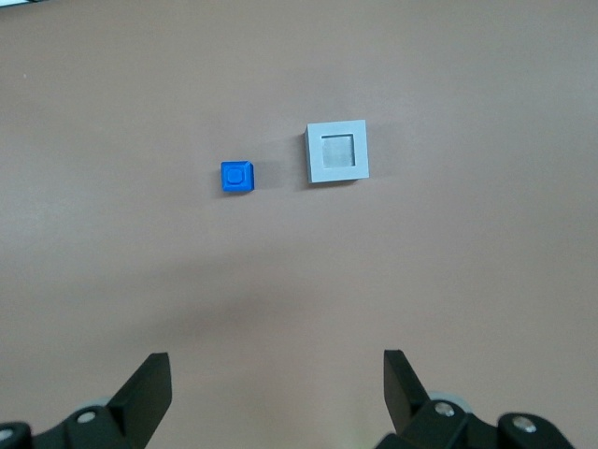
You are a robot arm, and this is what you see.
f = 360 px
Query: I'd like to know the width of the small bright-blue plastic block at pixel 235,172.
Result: 49mm.
